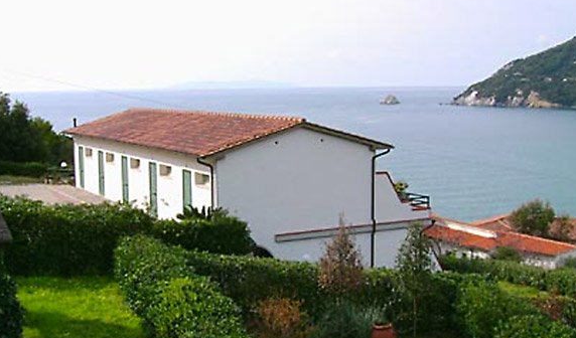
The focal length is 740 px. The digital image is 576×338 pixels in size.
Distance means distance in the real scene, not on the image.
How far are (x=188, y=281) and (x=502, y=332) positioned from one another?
18.8 feet

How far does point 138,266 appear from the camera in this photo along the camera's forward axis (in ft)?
39.6

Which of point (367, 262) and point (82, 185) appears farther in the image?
point (82, 185)

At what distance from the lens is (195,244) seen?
1727 cm

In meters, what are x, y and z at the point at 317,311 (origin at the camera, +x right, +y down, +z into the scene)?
(0.58, 2.77, 14.27)

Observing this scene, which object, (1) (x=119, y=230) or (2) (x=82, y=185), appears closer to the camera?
(1) (x=119, y=230)

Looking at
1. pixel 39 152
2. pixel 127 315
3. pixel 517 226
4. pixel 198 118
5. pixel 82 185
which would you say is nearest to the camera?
pixel 127 315

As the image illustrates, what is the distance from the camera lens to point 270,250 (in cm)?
2211

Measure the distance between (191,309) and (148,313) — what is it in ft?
3.86

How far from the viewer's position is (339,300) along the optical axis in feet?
46.7

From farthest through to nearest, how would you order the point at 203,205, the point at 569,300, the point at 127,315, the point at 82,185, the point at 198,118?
the point at 82,185 → the point at 198,118 → the point at 203,205 → the point at 569,300 → the point at 127,315

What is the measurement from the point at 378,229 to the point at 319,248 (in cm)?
238

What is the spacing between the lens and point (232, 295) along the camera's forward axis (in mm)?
14097

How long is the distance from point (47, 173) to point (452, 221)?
3131 centimetres

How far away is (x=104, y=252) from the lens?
16.3 m

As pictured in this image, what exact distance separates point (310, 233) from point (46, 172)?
76.5ft

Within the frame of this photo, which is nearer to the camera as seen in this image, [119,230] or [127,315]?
[127,315]

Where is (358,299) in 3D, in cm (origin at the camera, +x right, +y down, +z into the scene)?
(139, 256, 1445)

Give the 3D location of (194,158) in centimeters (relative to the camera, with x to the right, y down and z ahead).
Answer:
(-279, -31, 2198)

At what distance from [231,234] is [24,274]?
4895 millimetres

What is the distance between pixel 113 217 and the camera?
53.5 ft

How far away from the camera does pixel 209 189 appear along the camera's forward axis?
2170cm

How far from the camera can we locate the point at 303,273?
14.4 meters
